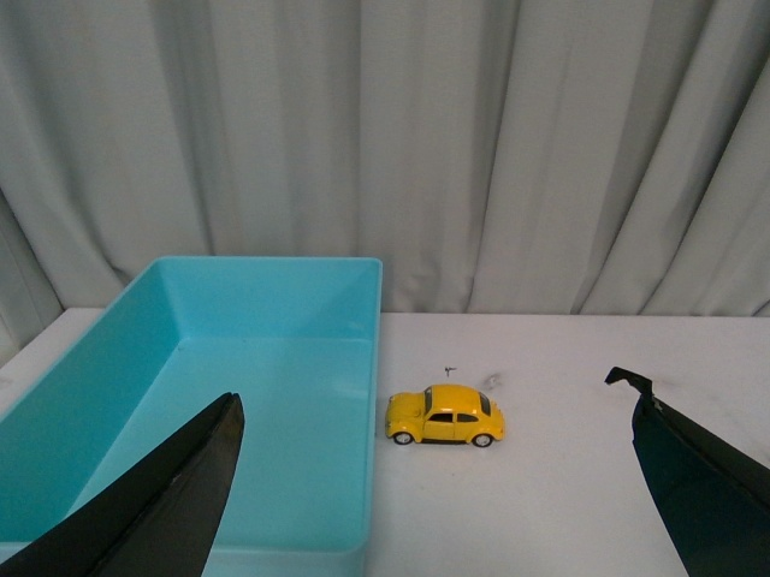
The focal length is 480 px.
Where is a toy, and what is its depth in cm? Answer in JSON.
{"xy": [448, 414], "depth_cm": 41.3}
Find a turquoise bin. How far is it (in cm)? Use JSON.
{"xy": [277, 331], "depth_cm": 54.6}
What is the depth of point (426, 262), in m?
0.556
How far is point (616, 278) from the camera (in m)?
0.573
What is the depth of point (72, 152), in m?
0.487
